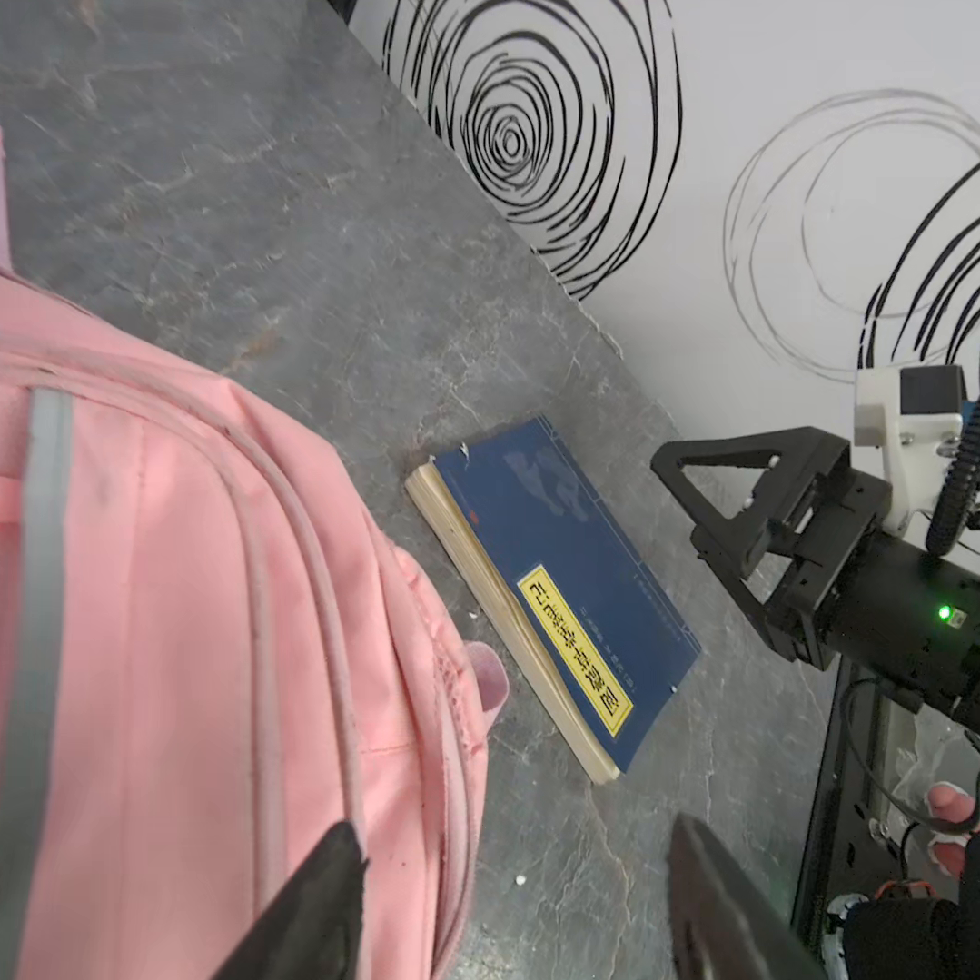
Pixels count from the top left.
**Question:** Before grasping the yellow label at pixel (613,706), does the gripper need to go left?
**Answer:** no

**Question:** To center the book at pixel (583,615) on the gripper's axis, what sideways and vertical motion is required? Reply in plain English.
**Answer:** The sideways and vertical offset from the gripper's axis to the book at pixel (583,615) is 1.6 inches to the right and 5.0 inches down.

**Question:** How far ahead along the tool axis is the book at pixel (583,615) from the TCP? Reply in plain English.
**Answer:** Moving straight along its axis, the tool tip reaches the level of the book at pixel (583,615) after 8.9 inches.

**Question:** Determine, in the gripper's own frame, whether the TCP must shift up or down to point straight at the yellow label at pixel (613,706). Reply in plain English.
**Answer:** To aim directly at the yellow label at pixel (613,706), the end effector must shift, in its own frame, down.

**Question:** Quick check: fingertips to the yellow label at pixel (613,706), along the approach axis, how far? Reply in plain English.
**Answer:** Along the tool axis, the yellow label at pixel (613,706) sits beyond the tool tip by 7.4 inches.

